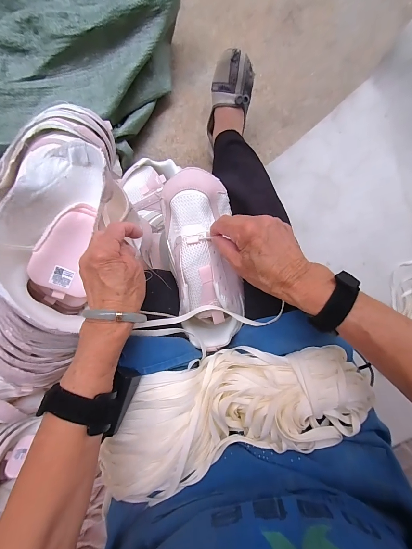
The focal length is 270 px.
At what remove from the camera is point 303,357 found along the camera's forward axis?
1.033 feet

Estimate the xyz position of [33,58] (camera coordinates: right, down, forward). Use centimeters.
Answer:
(-36.3, -45.6, 56.5)

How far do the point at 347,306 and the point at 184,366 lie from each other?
0.210 meters

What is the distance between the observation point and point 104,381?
0.839ft

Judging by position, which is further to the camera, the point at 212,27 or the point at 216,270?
the point at 212,27

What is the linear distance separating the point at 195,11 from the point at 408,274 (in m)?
0.864

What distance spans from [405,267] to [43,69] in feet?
3.126

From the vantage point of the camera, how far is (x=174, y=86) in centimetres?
69.5

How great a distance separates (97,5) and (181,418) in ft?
2.568

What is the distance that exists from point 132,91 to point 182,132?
14.3 cm

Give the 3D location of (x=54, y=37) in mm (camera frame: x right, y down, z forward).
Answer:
(-305, -479, 541)

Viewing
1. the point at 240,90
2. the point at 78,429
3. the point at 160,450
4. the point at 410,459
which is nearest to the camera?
the point at 78,429

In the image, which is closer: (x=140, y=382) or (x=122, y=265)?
(x=122, y=265)

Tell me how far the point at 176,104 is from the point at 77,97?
9.35 inches

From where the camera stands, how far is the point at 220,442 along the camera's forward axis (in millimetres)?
327

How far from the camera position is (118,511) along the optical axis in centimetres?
32.4

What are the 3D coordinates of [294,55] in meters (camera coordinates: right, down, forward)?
(0.224, -0.557, 0.679)

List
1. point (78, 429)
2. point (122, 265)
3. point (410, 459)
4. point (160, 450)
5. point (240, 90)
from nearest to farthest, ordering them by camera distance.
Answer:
point (78, 429), point (122, 265), point (160, 450), point (240, 90), point (410, 459)

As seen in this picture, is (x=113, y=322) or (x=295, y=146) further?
(x=295, y=146)

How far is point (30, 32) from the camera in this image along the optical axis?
1.784 ft

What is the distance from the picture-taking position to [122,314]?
268 mm

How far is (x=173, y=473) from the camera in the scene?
30.6cm

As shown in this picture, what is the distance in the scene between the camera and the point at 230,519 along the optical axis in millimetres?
246
